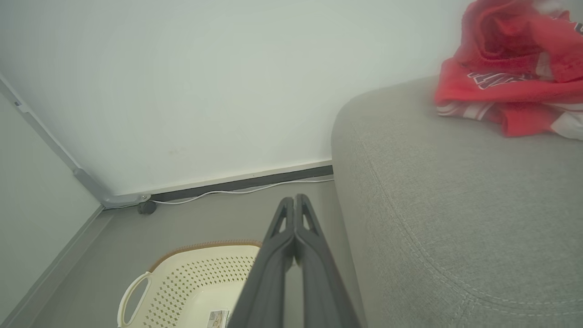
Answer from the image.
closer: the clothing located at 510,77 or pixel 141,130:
the clothing located at 510,77
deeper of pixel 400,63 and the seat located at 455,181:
pixel 400,63
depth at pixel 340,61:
0.63 meters
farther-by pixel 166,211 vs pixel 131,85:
0.25 meters
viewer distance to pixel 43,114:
0.72 meters
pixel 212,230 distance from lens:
0.77 meters
